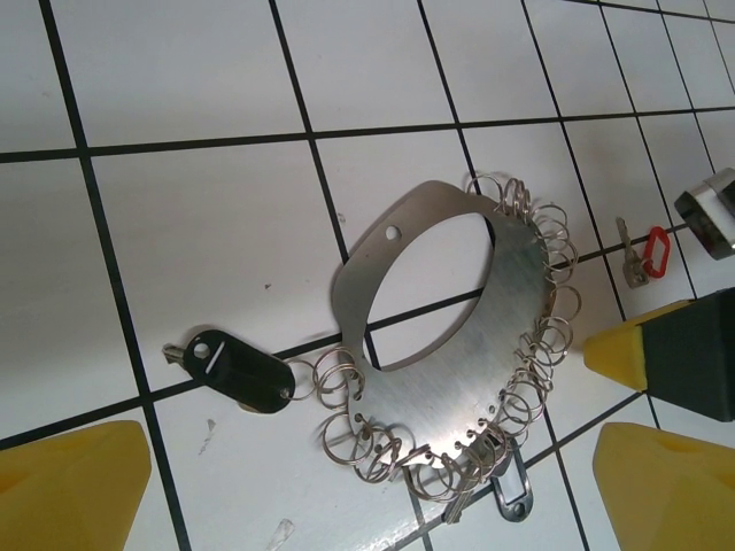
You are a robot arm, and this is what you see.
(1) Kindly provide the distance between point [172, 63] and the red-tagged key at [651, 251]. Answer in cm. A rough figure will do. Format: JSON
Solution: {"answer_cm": 34}
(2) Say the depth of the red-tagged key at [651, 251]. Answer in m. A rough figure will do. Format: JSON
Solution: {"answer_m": 0.34}
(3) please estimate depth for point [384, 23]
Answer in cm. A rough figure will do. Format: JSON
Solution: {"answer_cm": 26}
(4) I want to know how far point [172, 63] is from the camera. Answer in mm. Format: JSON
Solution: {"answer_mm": 202}
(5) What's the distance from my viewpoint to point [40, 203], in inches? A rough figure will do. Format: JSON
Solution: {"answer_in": 7}
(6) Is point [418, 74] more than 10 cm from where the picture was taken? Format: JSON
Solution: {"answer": true}
